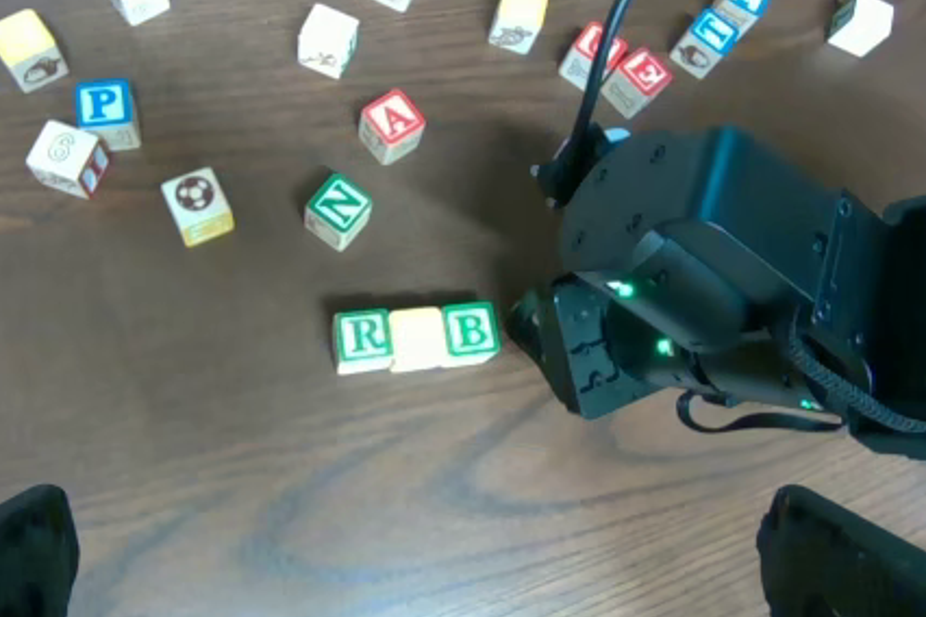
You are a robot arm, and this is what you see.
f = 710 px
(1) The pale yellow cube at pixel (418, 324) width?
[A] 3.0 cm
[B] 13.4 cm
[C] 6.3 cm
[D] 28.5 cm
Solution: A
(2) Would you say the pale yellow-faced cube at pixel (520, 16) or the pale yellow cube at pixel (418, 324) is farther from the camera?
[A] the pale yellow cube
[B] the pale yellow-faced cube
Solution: B
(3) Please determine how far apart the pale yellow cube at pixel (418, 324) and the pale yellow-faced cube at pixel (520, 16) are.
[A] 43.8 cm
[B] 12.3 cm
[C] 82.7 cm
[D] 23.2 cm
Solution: D
